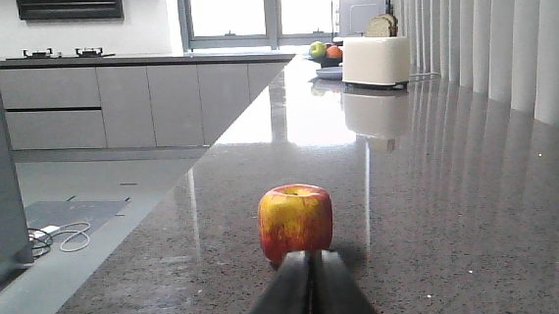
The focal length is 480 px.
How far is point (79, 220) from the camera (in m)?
3.055
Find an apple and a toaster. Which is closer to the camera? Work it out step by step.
Apple: pixel (295, 222), depth: about 41.1 cm
Toaster: pixel (375, 61), depth: about 169.9 cm
Depths: 41.1 < 169.9
Closer: apple
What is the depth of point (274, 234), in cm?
41.5
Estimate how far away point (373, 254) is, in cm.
44.5
